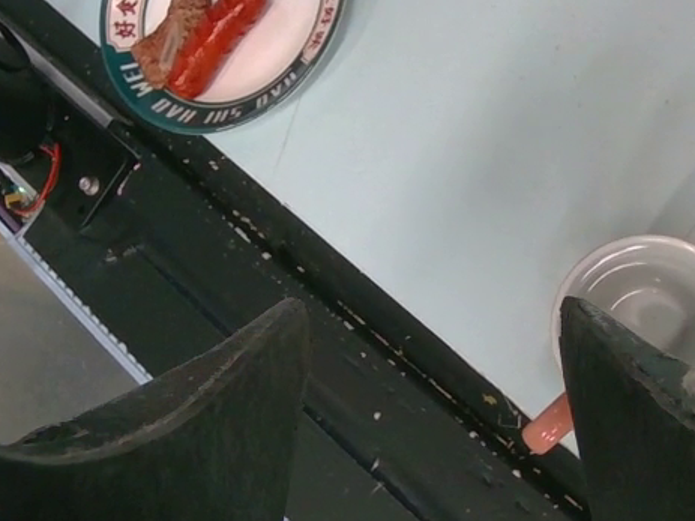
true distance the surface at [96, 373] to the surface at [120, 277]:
2.8 inches
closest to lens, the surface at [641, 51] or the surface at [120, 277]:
the surface at [641, 51]
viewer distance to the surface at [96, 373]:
19.3 inches
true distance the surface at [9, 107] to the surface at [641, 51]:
16.7 inches
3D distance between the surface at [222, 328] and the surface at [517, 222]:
8.2 inches
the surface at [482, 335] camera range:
15.0 inches
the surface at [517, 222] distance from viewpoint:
14.9 inches
